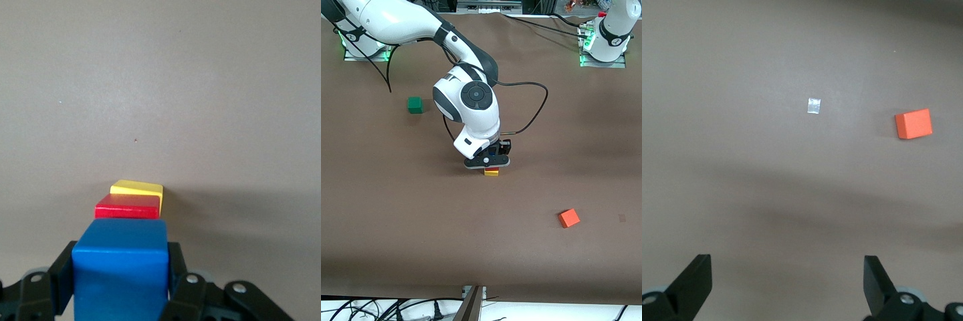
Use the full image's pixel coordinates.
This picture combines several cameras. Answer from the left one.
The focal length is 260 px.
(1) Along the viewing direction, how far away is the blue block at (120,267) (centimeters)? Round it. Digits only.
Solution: 13
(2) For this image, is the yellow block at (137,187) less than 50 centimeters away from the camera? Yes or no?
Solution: Yes.
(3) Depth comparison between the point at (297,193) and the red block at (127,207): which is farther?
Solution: point at (297,193)
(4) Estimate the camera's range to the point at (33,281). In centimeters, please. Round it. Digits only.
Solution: 11
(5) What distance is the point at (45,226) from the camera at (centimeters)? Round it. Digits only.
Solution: 30
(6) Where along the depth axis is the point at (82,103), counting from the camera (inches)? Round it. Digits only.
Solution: 11
